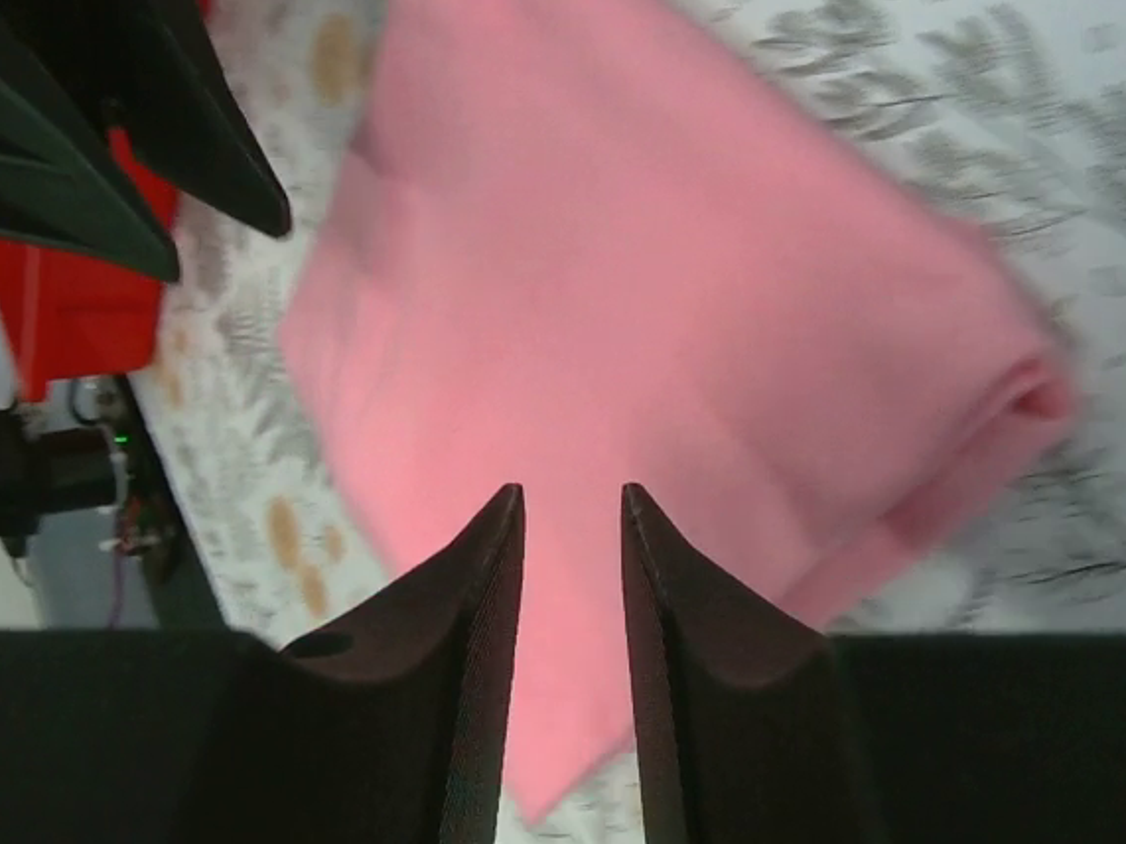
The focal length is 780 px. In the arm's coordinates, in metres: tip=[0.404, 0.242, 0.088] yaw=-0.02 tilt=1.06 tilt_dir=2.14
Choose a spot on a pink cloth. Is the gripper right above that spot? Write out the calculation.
Pink cloth: pixel (602, 271)
Where the gripper would land: (747, 465)
Offset right in the image ≈ -0.049 m
Offset up in the image ≈ 0.051 m
Image right, in the arm's axes = (cos(yaw), sin(yaw)) = (cos(-0.02), sin(-0.02)) = (1.000, -0.020)
Image up, in the arm's axes = (-sin(yaw), cos(yaw)) = (0.020, 1.000)
Move = offset right · image right + offset up · image up = -0.049 · (1.000, -0.020) + 0.051 · (0.020, 1.000) = (-0.048, 0.052) m
Target = tip + move = (0.404, 0.242) + (-0.048, 0.052) = (0.356, 0.294) m
Length of the move = √((-0.048)² + 0.052²) = 0.071 m
Lined up (within 0.02 m)? 0.071 ≥ 0.02, so no
